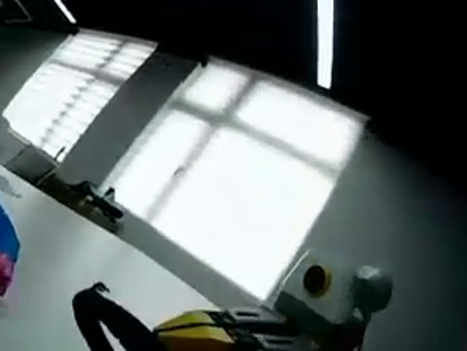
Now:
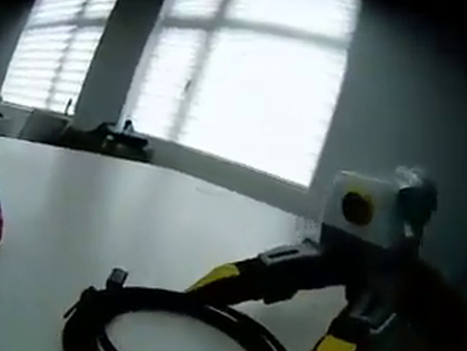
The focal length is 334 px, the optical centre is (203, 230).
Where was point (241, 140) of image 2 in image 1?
[212, 240]
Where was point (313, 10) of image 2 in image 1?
[315, 131]
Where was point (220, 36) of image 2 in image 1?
[221, 133]
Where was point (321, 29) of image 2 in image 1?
[317, 151]
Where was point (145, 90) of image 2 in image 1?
[136, 163]
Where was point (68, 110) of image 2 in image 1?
[58, 157]
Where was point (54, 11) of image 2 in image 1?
[79, 54]
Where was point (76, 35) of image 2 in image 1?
[90, 86]
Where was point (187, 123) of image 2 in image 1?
[165, 207]
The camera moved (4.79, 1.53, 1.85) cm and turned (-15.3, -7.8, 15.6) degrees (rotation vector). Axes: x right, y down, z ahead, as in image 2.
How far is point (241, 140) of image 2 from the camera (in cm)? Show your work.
Same point in image 1: (212, 240)
Lens distortion: small
Corrected for the turn = (212, 240) rotated by (15.3, 7.8, -15.6) degrees = (249, 140)
Shift in x = 249 - 241 = 8 px, too small to triangulate
Depth by eye ≈ 233.5 cm
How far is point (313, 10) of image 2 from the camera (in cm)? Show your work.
Same point in image 1: (315, 131)
Lens distortion: too large to triangulate
Depth by eye ≈ 207.7 cm
